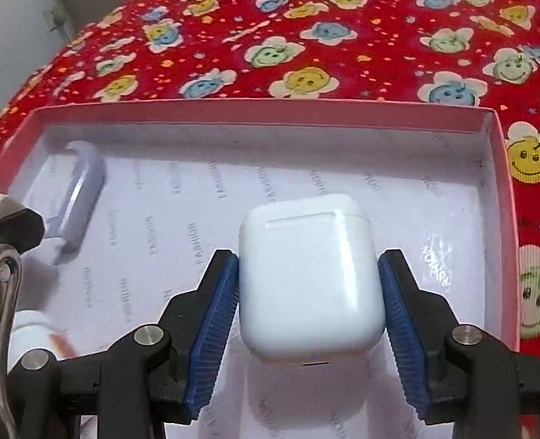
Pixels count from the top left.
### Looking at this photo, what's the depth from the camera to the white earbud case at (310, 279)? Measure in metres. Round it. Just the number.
0.11

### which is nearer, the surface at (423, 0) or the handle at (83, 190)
handle at (83, 190)

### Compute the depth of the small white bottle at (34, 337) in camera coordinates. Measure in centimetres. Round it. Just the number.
14

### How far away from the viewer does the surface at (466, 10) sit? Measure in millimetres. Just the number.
259

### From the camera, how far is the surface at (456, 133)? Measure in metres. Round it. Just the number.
0.15

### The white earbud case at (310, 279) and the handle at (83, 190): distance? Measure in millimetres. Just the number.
152

